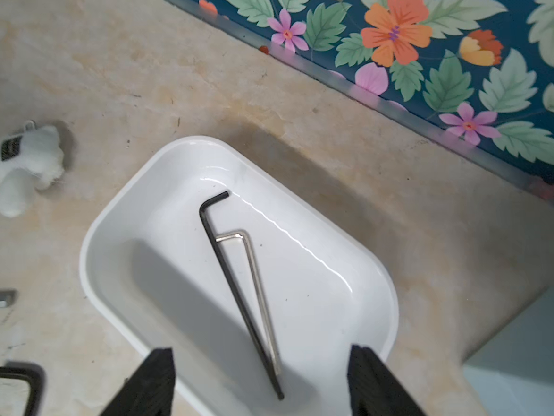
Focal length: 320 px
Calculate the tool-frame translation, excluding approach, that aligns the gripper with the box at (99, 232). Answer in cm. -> 12.1 centimeters left, then 6.1 centimeters down.
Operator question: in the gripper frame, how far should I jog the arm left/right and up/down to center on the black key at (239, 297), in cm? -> 0.7 centimeters left, then 12.9 centimeters down.
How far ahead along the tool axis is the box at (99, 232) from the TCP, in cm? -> 15.5 centimeters.
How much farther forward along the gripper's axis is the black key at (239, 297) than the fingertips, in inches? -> 6.2 inches.
